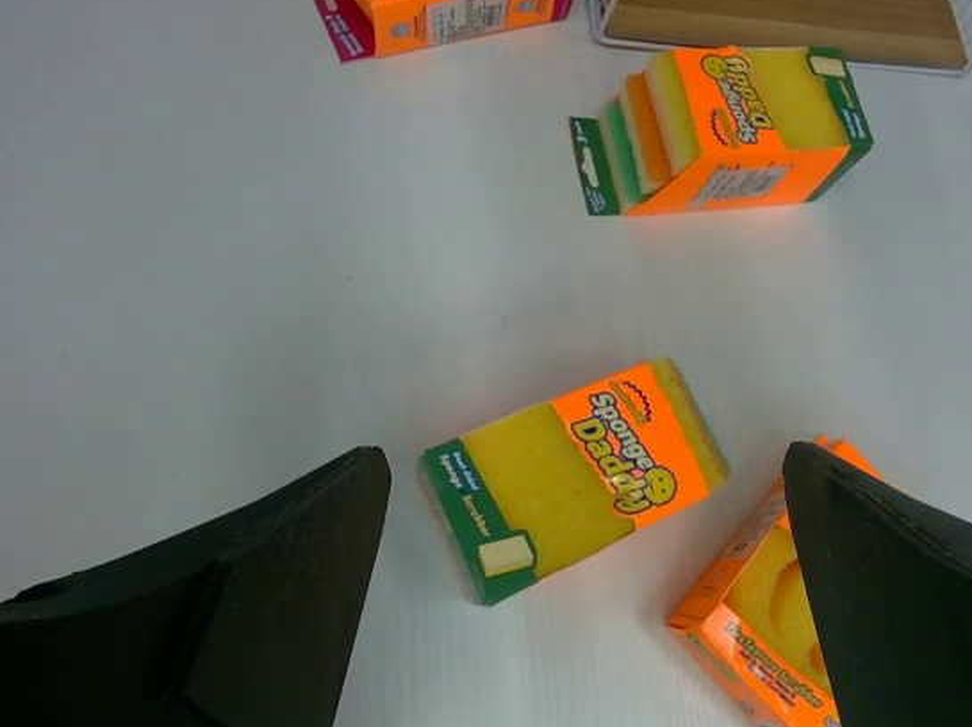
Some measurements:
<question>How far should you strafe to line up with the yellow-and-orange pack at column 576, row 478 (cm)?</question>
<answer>left: 0.3 centimetres</answer>
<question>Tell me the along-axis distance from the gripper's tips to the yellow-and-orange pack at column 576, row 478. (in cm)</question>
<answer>around 8.1 centimetres</answer>
